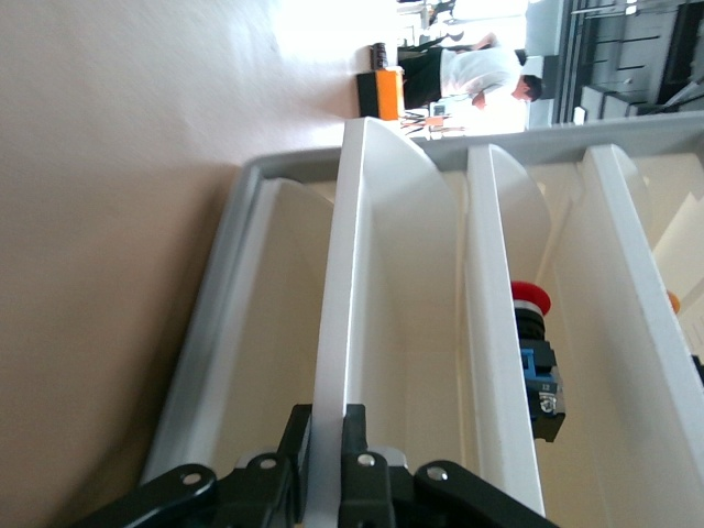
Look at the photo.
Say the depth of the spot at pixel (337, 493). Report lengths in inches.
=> 5.2
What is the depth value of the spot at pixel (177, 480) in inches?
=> 4.3
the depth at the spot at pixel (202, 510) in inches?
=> 4.2
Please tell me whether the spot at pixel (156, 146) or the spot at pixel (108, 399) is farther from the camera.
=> spot at pixel (156, 146)
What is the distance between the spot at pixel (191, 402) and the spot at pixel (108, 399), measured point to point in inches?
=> 1.4
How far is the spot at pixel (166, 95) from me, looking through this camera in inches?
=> 7.8
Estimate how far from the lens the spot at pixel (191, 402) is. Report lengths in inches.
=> 7.3
